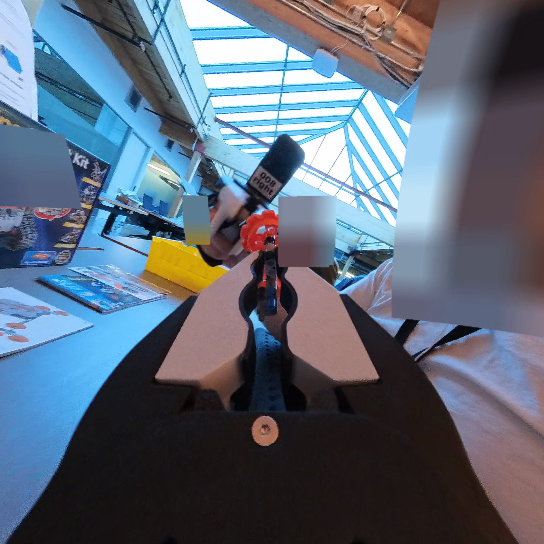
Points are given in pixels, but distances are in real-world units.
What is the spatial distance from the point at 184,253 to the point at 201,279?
0.295ft

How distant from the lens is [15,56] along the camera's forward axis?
389mm

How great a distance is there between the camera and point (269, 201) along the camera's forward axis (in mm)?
335

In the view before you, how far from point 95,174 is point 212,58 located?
6.05 metres

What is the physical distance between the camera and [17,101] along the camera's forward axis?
401mm

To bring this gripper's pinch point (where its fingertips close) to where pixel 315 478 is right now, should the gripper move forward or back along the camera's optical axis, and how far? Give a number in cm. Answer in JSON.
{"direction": "back", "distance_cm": 10.9}

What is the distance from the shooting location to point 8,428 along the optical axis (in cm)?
16.1

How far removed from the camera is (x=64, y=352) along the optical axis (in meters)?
0.25

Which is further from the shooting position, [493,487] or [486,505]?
[493,487]

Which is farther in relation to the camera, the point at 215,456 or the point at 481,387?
the point at 481,387

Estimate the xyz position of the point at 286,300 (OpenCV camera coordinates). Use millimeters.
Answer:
(7, 13, 104)

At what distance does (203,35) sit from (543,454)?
20.017ft

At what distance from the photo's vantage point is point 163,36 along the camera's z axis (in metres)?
3.52

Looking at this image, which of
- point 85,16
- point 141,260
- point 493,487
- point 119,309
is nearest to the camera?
point 493,487

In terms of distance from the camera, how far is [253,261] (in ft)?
0.39

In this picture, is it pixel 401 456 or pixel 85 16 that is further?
pixel 85 16

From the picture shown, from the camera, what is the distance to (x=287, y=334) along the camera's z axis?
3.06 inches

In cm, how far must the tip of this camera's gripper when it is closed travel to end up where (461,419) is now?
26.2

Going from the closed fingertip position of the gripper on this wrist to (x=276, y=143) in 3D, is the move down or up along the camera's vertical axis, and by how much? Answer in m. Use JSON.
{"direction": "up", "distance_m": 0.147}

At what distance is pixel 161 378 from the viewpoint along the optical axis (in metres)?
0.07

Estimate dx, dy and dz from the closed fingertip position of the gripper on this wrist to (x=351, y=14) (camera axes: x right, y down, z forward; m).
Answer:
(0.715, -2.299, 1.898)

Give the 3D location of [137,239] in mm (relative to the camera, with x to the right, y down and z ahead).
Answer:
(-673, -161, 1145)

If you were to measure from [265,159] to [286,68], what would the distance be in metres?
5.96

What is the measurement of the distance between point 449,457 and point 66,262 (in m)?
0.62

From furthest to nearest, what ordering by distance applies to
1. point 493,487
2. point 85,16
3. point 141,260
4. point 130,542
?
point 85,16 > point 141,260 > point 493,487 > point 130,542

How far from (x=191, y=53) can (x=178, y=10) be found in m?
0.73

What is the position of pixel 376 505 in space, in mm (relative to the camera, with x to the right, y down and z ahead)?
(18, 41, 40)
